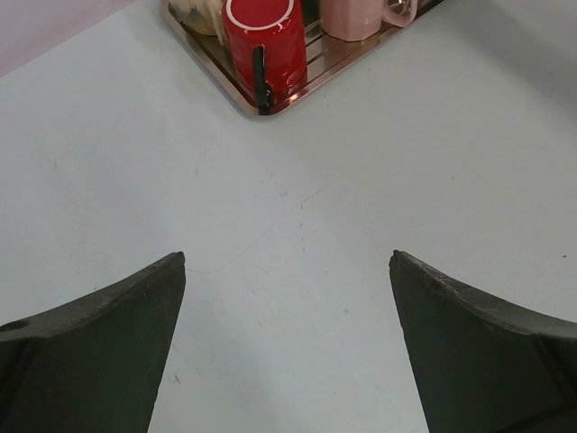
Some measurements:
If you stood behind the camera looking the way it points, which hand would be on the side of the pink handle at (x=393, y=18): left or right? Right
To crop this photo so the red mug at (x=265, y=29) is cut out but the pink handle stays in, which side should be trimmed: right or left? Left
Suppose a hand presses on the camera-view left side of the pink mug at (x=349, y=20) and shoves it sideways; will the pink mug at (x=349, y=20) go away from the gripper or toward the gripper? Away from the gripper
